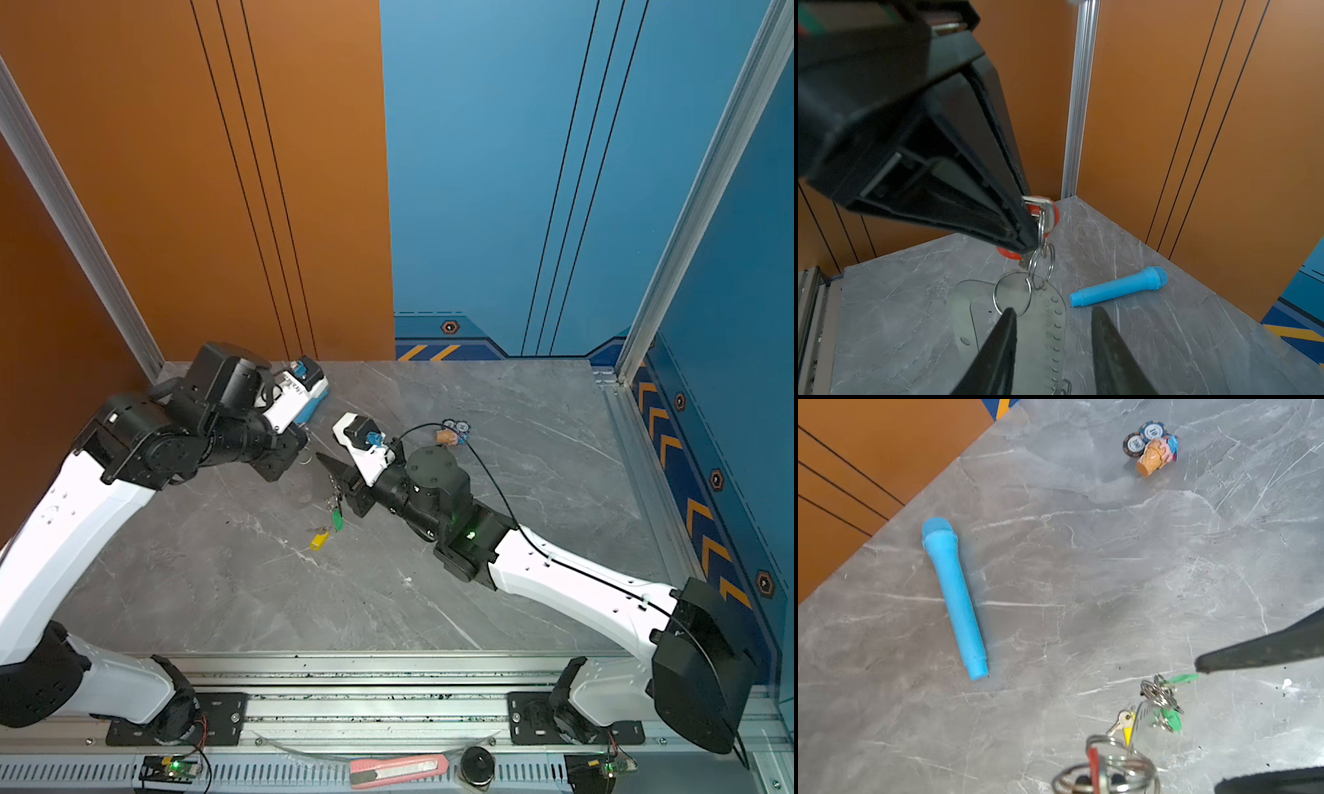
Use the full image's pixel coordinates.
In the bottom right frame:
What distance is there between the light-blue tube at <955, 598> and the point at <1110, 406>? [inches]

Straight line: 14.5in.

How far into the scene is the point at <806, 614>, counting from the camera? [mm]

I'd estimate 606mm.

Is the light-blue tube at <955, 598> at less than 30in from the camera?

Yes

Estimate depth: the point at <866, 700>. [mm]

Estimated at 529mm.

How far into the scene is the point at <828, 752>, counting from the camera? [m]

About 0.525m.

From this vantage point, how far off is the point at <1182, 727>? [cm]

Approximately 38.6cm.

